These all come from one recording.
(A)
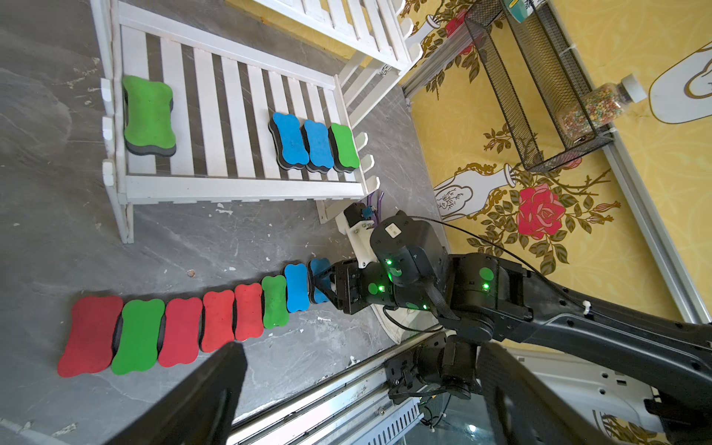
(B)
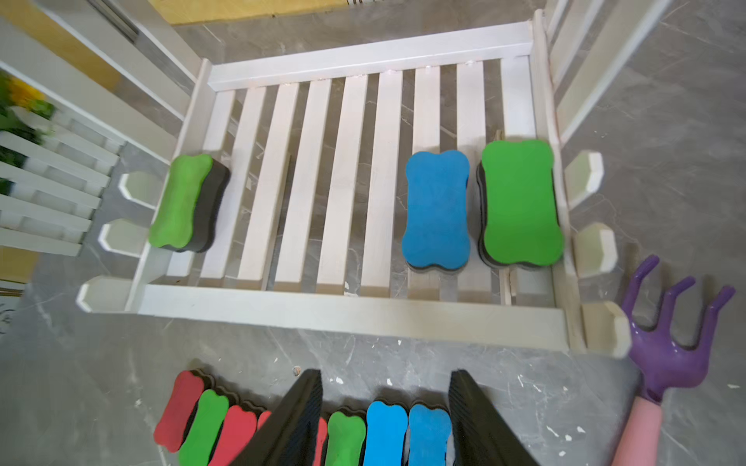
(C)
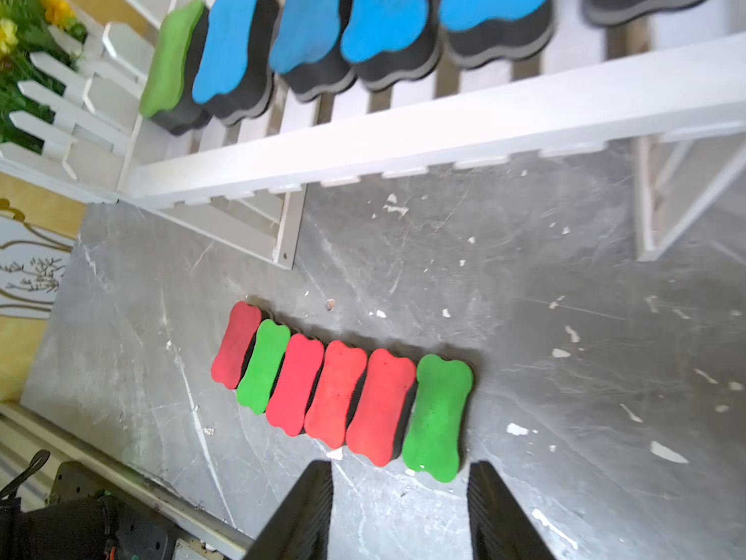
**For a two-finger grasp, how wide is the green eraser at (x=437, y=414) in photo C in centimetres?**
The breadth of the green eraser at (x=437, y=414) in photo C is about 3.4 cm.

